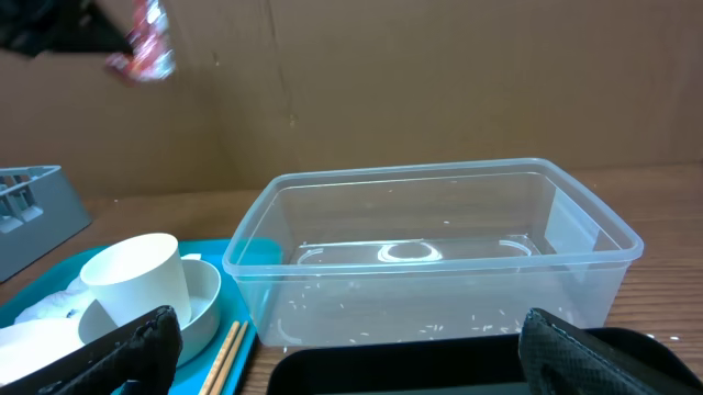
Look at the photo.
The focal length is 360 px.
fingers to the cup near column 137, row 258 how far
Tell me briefly. I'd put it at 30.8 centimetres.
